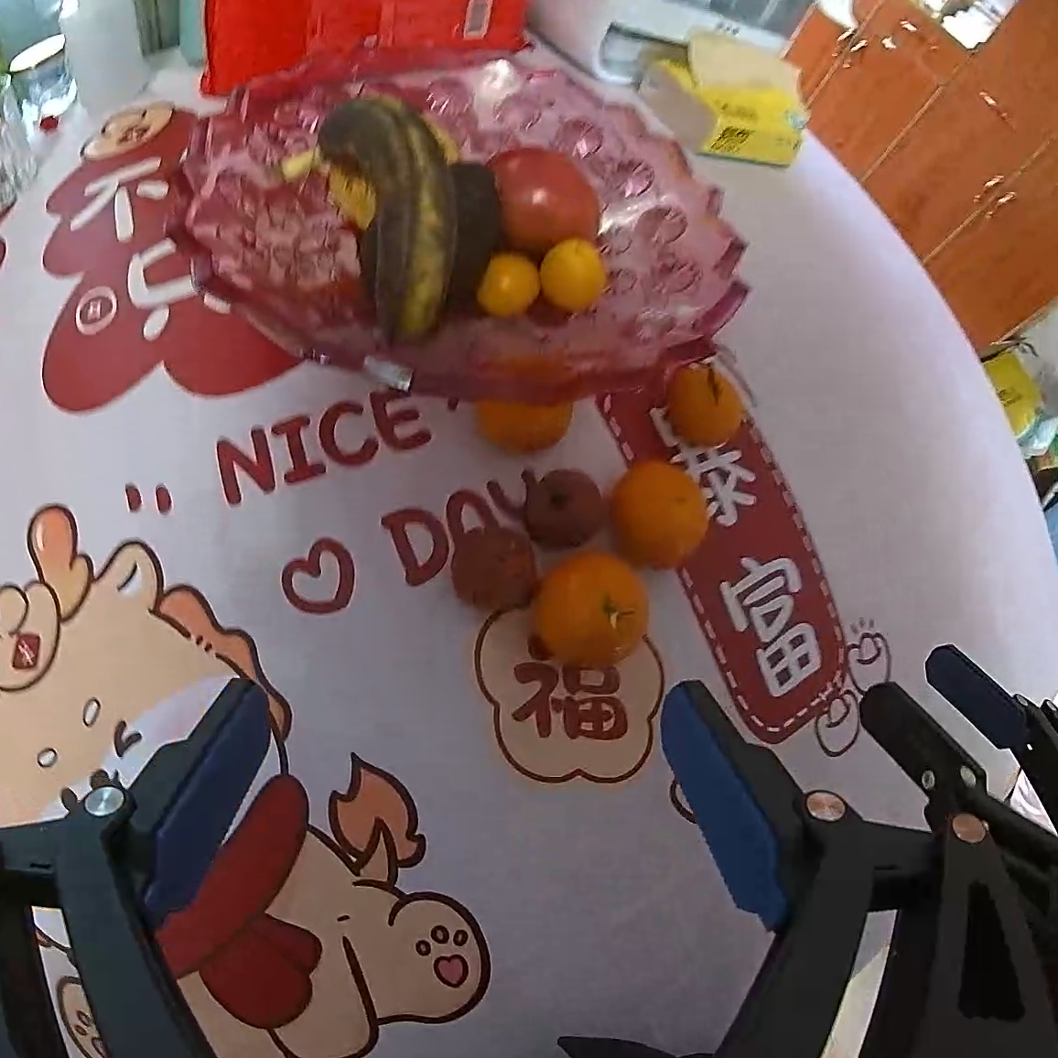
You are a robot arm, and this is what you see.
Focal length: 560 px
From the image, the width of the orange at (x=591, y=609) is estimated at 43 millimetres.
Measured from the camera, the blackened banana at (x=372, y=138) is 176 millimetres away.
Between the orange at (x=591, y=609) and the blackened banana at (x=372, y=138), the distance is 199 millimetres.
